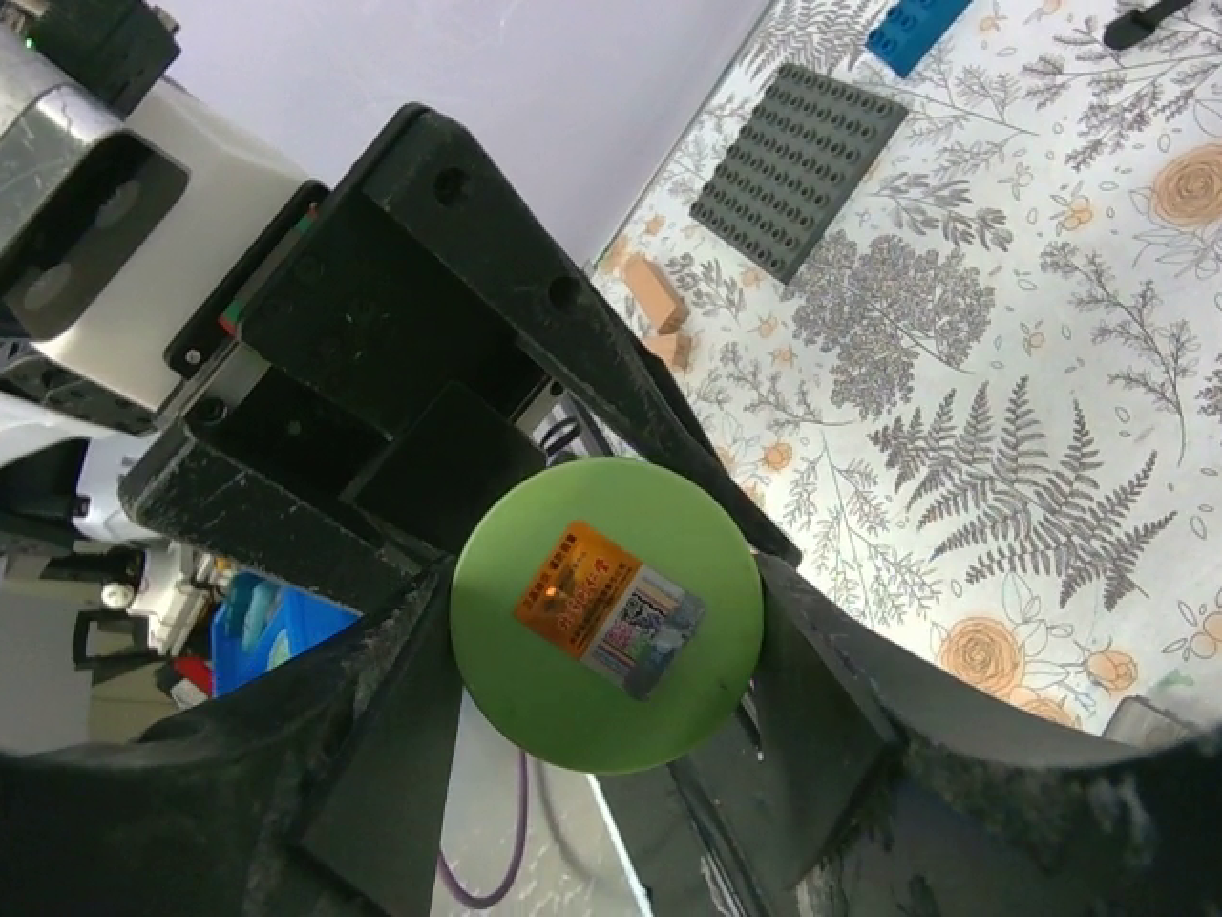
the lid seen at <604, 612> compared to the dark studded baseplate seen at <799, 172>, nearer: the lid
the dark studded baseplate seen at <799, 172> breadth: 125 millimetres
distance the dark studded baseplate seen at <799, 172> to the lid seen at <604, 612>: 498 millimetres
